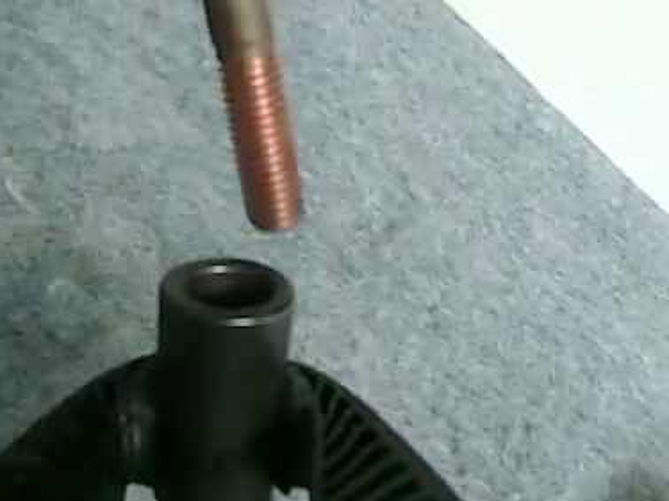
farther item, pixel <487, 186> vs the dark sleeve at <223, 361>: Pixel <487, 186>.
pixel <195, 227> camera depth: 0.259 meters.
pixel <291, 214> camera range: 0.121 meters.
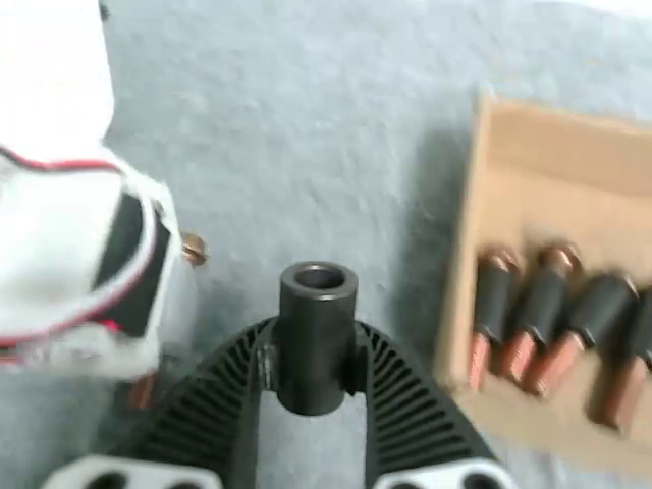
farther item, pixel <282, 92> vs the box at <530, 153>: Pixel <282, 92>.
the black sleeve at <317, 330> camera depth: 0.106 meters.
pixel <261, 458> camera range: 0.166 meters.
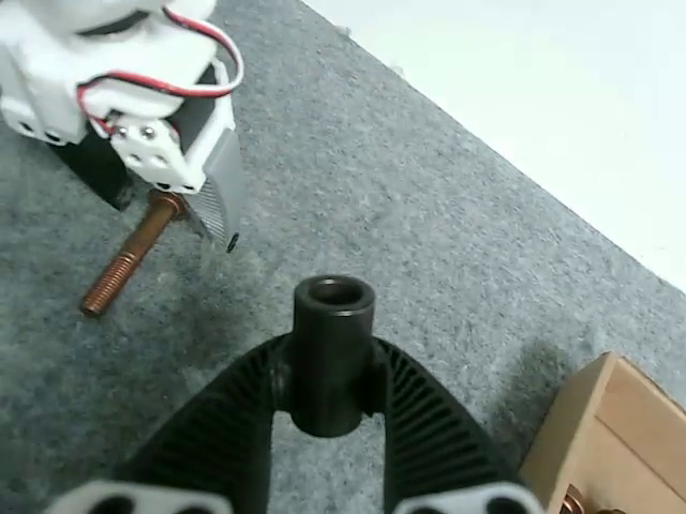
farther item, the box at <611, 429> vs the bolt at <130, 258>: The box.
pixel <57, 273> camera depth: 0.196 meters.
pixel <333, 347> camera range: 0.111 meters.
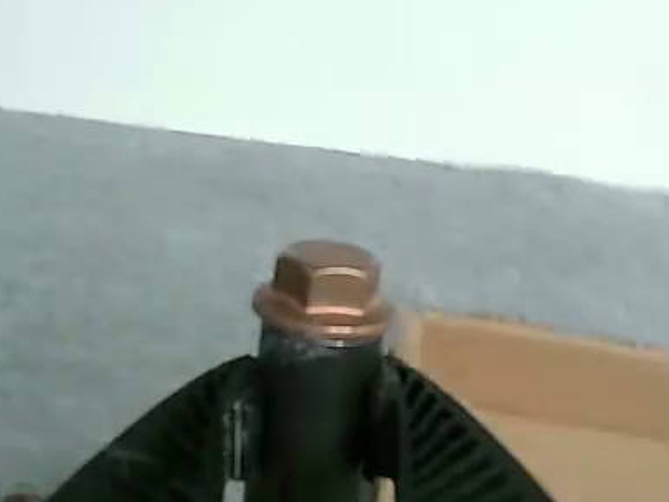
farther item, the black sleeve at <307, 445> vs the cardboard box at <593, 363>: The cardboard box.
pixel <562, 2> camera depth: 0.421 meters.
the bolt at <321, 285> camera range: 0.114 meters.
